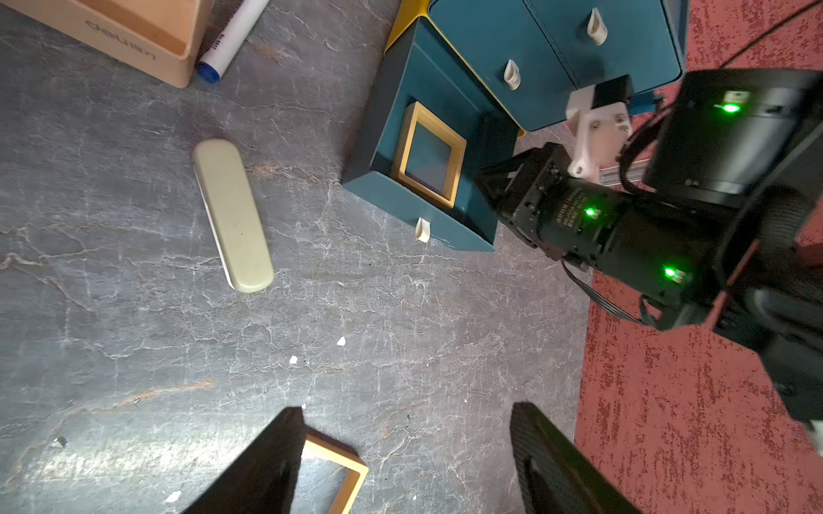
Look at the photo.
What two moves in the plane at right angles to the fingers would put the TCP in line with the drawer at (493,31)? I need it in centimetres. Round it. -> right by 8 cm / up by 14 cm
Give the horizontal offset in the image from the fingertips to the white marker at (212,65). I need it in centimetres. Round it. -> left by 15 cm
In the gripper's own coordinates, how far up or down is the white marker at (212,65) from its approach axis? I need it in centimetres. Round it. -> up by 11 cm
